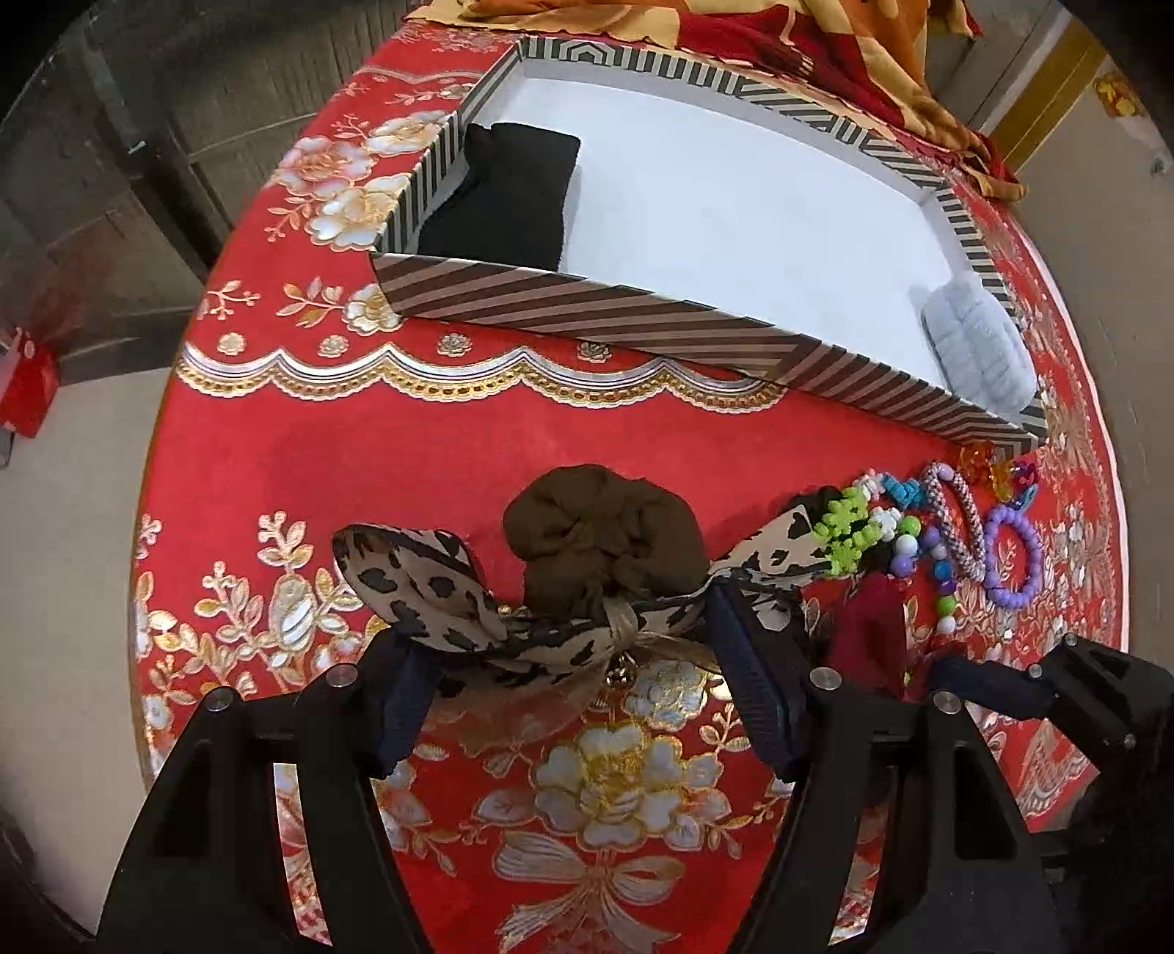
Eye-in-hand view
I want to know how far the brown scrunchie is from the camera.
[A] 108 millimetres
[B] 216 millimetres
Answer: A
What's the brown scrunchie's width?
[A] 86 millimetres
[B] 46 millimetres
[C] 13 millimetres
[D] 24 millimetres
Answer: B
Quick one: depth of the leopard-print bow?
[A] 92 millimetres
[B] 161 millimetres
Answer: A
What distance separates the striped box from the camera?
[A] 139 millimetres
[B] 250 millimetres
Answer: A
